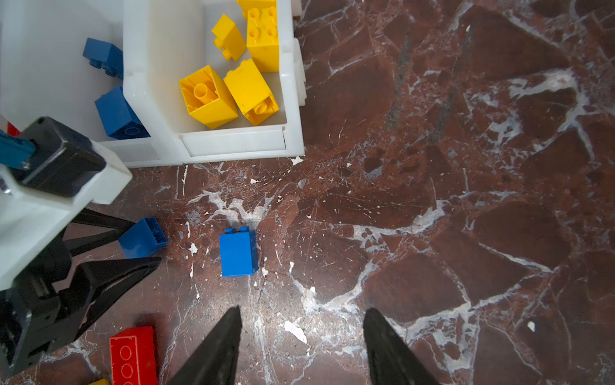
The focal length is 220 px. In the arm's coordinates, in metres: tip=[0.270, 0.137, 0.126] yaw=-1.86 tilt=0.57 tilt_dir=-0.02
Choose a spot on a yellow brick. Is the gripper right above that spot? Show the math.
Yellow brick: pixel (250, 91)
Going straight down, the gripper lands at: (322, 259)
Error right in the picture ≈ -0.061 m
Error up in the picture ≈ 0.143 m
Picture right, in the arm's axes = (cos(yaw), sin(yaw)) = (cos(-1.86), sin(-1.86)) = (-0.285, -0.958)
Picture up, in the arm's axes = (-sin(yaw), cos(yaw)) = (0.958, -0.285)
Move = error right × picture right + error up × picture up = -0.061 × (-0.285, -0.958) + 0.143 × (0.958, -0.285) = (0.154, 0.018) m
Goal = tip + move = (0.270, 0.137) + (0.154, 0.018) = (0.424, 0.155) m
Distance to move = √(0.154² + 0.018²) = 0.155 m
Lined up (within 0.02 m)? 0.155 ≥ 0.02, so no
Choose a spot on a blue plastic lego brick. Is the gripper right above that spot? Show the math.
Blue plastic lego brick: pixel (144, 239)
Going straight down, the gripper lands at: (322, 259)
Error right in the picture ≈ -0.187 m
Error up in the picture ≈ 0.014 m
Picture right, in the arm's axes = (cos(yaw), sin(yaw)) = (cos(-1.86), sin(-1.86)) = (-0.285, -0.958)
Picture up, in the arm's axes = (-sin(yaw), cos(yaw)) = (0.958, -0.285)
Move = error right × picture right + error up × picture up = -0.187 × (-0.285, -0.958) + 0.014 × (0.958, -0.285) = (0.067, 0.175) m
Goal = tip + move = (0.270, 0.137) + (0.067, 0.175) = (0.337, 0.312) m
Distance to move = √(0.067² + 0.175²) = 0.187 m
Lined up (within 0.02 m)? 0.187 ≥ 0.02, so no
